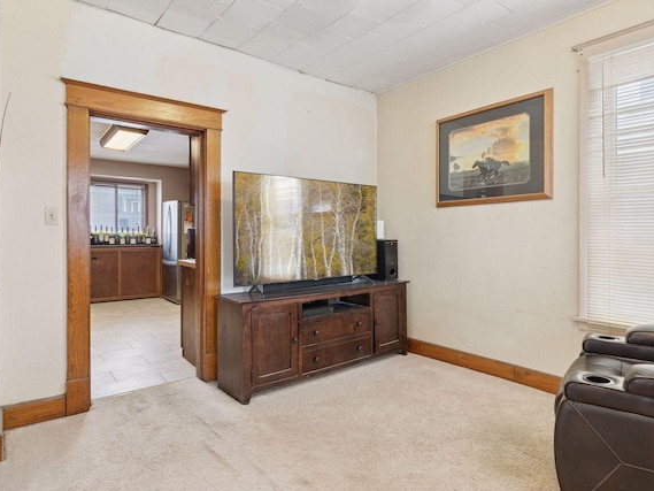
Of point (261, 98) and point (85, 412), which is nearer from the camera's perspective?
point (85, 412)

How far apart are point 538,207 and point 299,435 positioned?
7.86 feet

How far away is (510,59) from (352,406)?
9.75ft

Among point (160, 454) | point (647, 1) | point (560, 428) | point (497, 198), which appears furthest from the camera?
point (497, 198)

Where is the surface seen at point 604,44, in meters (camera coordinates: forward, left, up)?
(2.62, -1.87, 1.36)

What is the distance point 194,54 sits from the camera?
304 cm

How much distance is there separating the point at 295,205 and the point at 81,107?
1.63 metres

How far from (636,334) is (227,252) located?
9.01ft

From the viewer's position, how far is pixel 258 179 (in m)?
3.02

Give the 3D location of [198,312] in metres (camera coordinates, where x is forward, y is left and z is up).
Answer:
(3.22, 1.07, -0.55)

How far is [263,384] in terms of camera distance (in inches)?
111

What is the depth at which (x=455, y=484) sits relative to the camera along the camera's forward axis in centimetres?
181

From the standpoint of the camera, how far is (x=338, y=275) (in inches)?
138

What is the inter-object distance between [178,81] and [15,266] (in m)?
1.70

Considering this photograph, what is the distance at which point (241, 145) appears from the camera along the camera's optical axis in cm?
332

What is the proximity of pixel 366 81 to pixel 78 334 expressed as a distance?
3.33 metres

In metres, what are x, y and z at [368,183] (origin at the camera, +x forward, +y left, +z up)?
(4.26, -0.45, 0.68)

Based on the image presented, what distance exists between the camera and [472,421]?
2.44 meters

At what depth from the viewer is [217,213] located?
3.17 metres

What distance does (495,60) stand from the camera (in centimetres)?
325

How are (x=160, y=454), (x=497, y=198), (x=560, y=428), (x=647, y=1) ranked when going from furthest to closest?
(x=497, y=198)
(x=647, y=1)
(x=160, y=454)
(x=560, y=428)

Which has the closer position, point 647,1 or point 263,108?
point 647,1

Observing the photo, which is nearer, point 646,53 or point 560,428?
point 560,428
